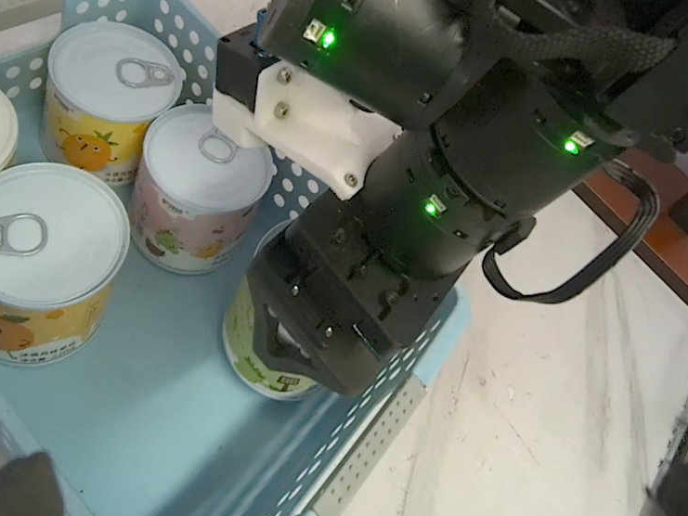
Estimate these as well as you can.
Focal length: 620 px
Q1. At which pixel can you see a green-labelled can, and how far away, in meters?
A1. 257,372, 0.36 metres

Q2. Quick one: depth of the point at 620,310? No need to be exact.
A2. 0.54 metres

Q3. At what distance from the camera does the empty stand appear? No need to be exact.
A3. I can't spot any empty stand.

